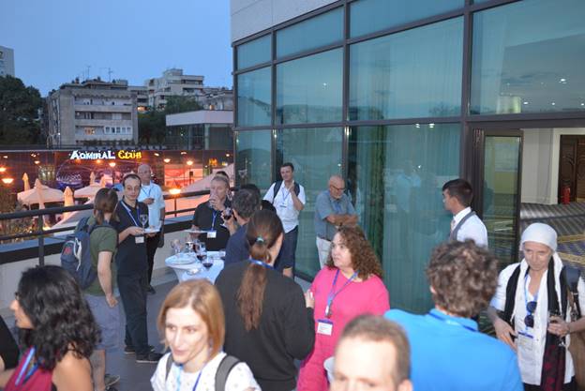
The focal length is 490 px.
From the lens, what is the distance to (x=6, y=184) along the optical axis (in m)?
38.2

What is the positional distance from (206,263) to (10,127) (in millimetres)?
58870

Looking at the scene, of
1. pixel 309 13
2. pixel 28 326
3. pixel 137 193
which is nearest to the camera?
pixel 28 326

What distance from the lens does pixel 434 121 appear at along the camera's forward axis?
210 inches

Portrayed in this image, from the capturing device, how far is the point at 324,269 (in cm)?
316

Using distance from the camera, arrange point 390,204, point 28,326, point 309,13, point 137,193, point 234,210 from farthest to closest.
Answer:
point 309,13 > point 390,204 > point 137,193 > point 234,210 > point 28,326

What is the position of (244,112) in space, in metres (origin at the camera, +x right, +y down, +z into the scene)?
(-0.95, -1.62, 9.55)

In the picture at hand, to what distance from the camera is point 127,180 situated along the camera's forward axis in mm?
4750

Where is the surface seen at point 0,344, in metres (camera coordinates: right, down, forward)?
(-1.49, 0.76, 2.49)

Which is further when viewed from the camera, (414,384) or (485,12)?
(485,12)

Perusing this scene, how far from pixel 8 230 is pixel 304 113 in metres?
10.7

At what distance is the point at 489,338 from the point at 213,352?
41.0 inches

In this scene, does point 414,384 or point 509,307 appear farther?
point 509,307

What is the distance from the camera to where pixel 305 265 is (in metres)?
7.72

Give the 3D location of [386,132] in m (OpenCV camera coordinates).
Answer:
(1.18, -0.79, 6.10)

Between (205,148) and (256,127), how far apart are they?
4166 centimetres

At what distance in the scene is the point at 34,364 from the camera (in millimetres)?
2057

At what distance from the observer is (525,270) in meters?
2.92

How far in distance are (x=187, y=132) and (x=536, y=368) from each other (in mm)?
51229

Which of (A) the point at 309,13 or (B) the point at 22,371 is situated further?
(A) the point at 309,13

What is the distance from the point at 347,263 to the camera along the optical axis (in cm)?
294

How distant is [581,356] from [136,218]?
3723 millimetres

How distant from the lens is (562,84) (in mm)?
4238
